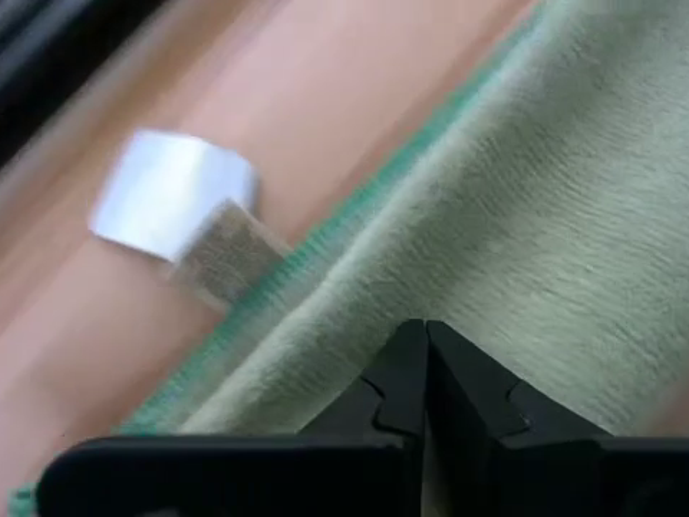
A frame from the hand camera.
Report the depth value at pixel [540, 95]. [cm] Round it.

Its depth is about 11 cm.

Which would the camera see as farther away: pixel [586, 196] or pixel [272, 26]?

Farther: pixel [272, 26]

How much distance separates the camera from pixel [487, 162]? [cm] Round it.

The depth is 11 cm.

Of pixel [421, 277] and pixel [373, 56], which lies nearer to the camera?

Pixel [421, 277] sits closer.

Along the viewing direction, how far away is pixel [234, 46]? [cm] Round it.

About 15 cm.

